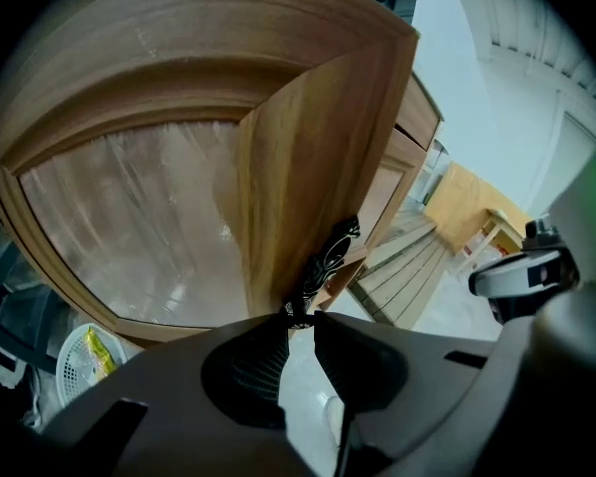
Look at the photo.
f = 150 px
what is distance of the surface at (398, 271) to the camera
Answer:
Approx. 0.80 metres.
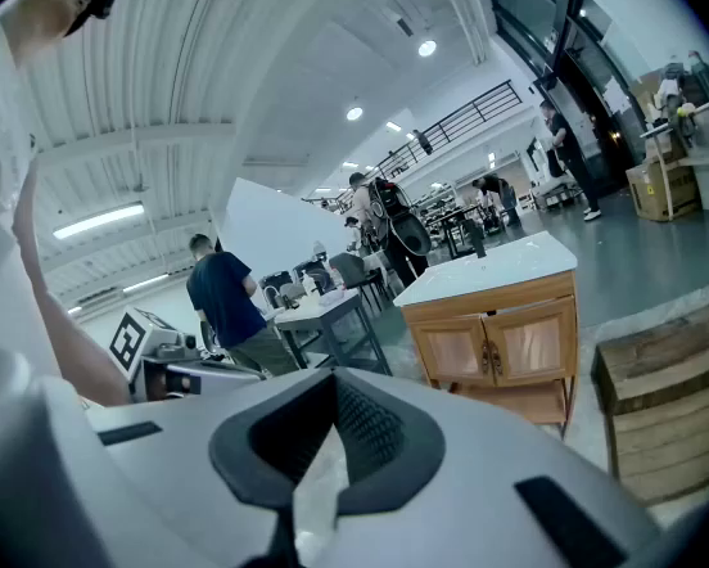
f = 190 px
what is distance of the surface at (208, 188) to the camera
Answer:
Approx. 2.25 metres.
